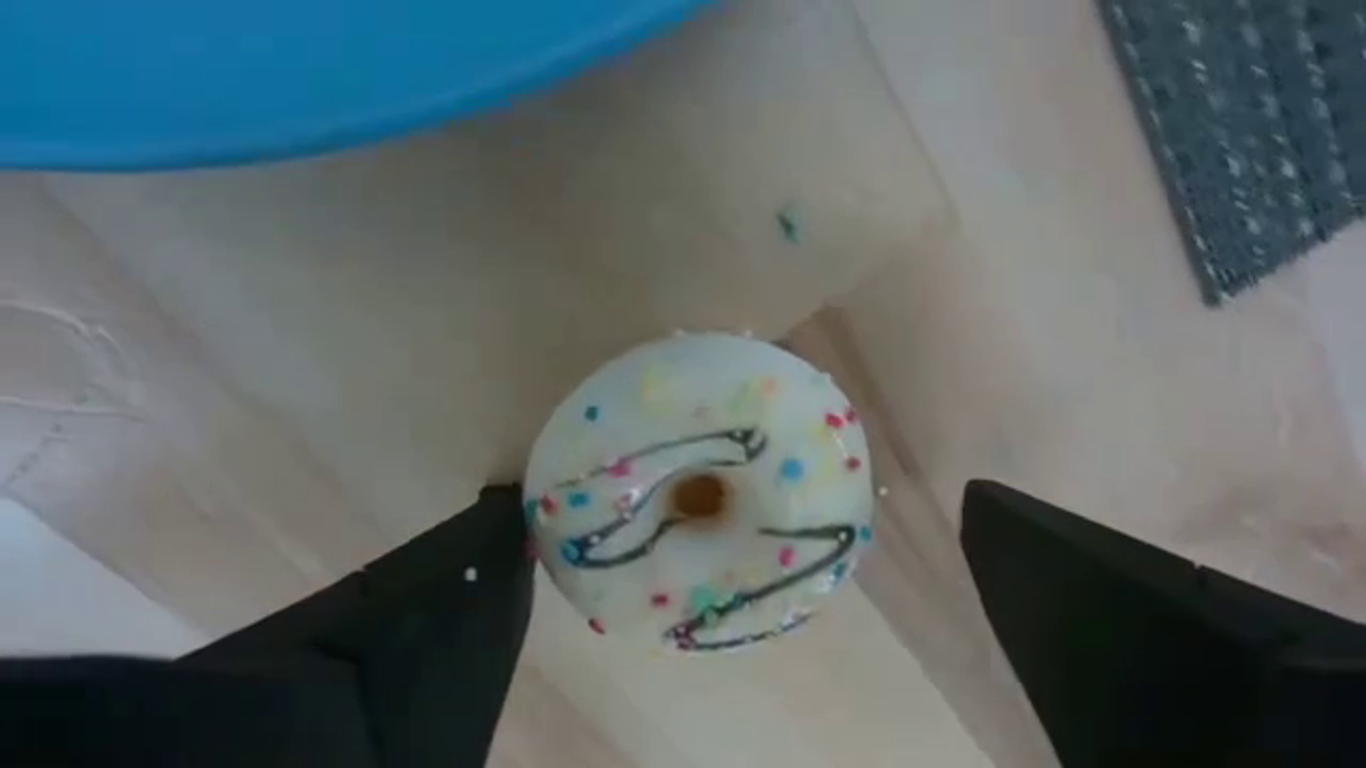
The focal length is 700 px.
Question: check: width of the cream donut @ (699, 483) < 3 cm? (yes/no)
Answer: No.

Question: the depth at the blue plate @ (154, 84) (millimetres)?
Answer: About 62 mm.

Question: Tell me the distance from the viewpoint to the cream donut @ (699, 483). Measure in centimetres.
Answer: I'd estimate 9.7 cm.

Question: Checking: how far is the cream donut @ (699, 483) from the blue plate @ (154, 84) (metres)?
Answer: roughly 0.073 m

